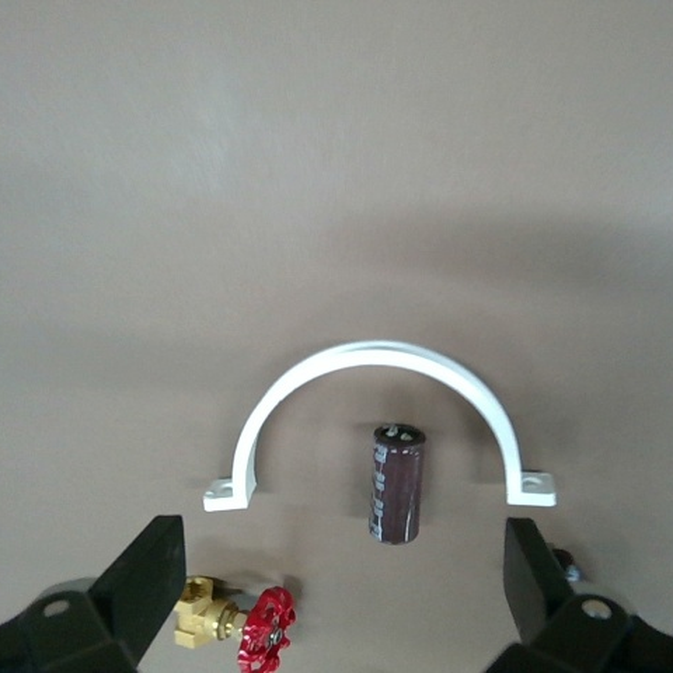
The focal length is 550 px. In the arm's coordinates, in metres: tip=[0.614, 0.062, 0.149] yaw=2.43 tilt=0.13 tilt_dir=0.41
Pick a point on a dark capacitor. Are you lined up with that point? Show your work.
Dark capacitor: pixel (397, 481)
Spot straight below the gripper: (375, 396)
Error right in the image ~ 0.012 m
Error up in the image ~ -0.042 m
Image right, in the arm's axes = (cos(yaw), sin(yaw)) = (cos(2.43), sin(2.43)) = (-0.757, 0.653)
Image up, in the arm's axes = (-sin(yaw), cos(yaw)) = (-0.653, -0.757)
Move = error right * image right + error up * image up = 0.012 * (-0.757, 0.653) + (-0.042) * (-0.653, -0.757) = (0.018, 0.040) m
Target = tip + move = (0.614, 0.062) + (0.018, 0.040) = (0.632, 0.102) m
Length of the move = sqrt(0.018**2 + 0.040**2) = 0.044 m
Lined up (within 0.02 m)? 0.044 >= 0.02, so no
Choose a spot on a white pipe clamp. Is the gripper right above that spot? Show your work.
White pipe clamp: pixel (375, 358)
Spot straight below the gripper: (375, 396)
Error right in the image ~ 0.001 m
Error up in the image ~ 0.028 m
Image right, in the arm's axes = (cos(yaw), sin(yaw)) = (cos(2.43), sin(2.43)) = (-0.757, 0.653)
Image up, in the arm's axes = (-sin(yaw), cos(yaw)) = (-0.653, -0.757)
Move = error right * image right + error up * image up = 0.001 * (-0.757, 0.653) + 0.028 * (-0.653, -0.757) = (-0.019, -0.021) m
Target = tip + move = (0.614, 0.062) + (-0.019, -0.021) = (0.595, 0.041) m
Length of the move = sqrt((-0.019)**2 + (-0.021)**2) = 0.028 m
Lined up (within 0.02 m)? 0.028 >= 0.02, so no
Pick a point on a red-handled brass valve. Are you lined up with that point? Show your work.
Red-handled brass valve: pixel (244, 623)
Spot straight below the gripper: (375, 396)
Error right in the image ~ -0.077 m
Error up in the image ~ -0.126 m
Image right, in the arm's axes = (cos(yaw), sin(yaw)) = (cos(2.43), sin(2.43)) = (-0.757, 0.653)
Image up, in the arm's axes = (-sin(yaw), cos(yaw)) = (-0.653, -0.757)
Move = error right * image right + error up * image up = -0.077 * (-0.757, 0.653) + (-0.126) * (-0.653, -0.757) = (0.141, 0.045) m
Target = tip + move = (0.614, 0.062) + (0.141, 0.045) = (0.755, 0.107) m
Length of the move = sqrt(0.141**2 + 0.045**2) = 0.148 m
Lined up (within 0.02 m)? 0.148 >= 0.02, so no
